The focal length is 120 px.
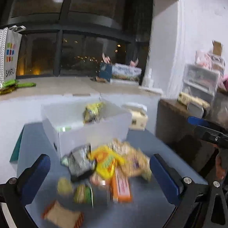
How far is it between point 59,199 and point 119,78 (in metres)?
0.907

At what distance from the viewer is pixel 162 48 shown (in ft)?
2.672

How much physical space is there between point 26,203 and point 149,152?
44.3 cm

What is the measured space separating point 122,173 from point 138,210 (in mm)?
114

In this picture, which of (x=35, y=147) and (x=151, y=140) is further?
(x=151, y=140)

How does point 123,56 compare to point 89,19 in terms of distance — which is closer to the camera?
point 89,19

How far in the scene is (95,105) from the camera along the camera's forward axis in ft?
1.715

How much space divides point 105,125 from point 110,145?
2.64 inches

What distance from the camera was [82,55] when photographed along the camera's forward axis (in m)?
0.965

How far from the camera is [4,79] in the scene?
490 millimetres

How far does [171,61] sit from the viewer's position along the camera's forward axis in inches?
30.57

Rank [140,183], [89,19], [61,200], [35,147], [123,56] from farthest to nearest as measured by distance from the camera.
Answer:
1. [123,56]
2. [89,19]
3. [35,147]
4. [140,183]
5. [61,200]

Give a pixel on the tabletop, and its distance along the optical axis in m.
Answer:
[142, 215], 0.206 m

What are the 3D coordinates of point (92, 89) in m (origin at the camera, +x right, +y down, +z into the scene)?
(-0.116, -0.130, 0.636)

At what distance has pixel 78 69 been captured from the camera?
3.290ft

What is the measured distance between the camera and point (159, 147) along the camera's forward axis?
48.0 cm

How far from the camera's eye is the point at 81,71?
3.367 feet

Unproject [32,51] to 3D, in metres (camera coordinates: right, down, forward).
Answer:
(-0.657, -0.541, 0.725)
